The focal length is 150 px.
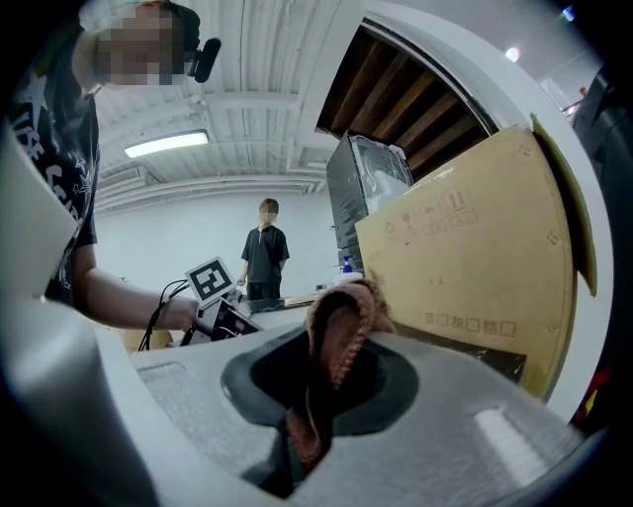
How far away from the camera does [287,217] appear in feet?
8.815

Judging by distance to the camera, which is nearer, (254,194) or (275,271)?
(275,271)

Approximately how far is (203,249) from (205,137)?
174.4 centimetres

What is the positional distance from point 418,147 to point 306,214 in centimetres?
208.3

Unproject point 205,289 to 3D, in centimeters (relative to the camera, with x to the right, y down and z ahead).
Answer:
(-16.8, 5.9, 18.6)

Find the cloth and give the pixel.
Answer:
(340, 322)

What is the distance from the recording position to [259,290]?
1467 mm

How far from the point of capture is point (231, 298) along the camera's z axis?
8.85 inches

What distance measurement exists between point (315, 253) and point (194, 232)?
221.8 cm

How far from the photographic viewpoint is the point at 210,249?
222.0cm

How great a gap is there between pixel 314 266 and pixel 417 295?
2384 millimetres

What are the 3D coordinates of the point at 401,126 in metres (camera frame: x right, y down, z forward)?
(0.889, -1.342, 1.239)

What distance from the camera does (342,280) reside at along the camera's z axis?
448 millimetres

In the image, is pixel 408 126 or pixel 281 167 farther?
pixel 281 167

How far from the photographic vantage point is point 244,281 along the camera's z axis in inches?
63.26

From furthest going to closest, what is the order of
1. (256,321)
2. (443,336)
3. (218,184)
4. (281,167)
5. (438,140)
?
(281,167)
(218,184)
(438,140)
(256,321)
(443,336)

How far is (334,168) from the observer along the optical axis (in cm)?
121.3

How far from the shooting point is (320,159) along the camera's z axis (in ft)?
7.491
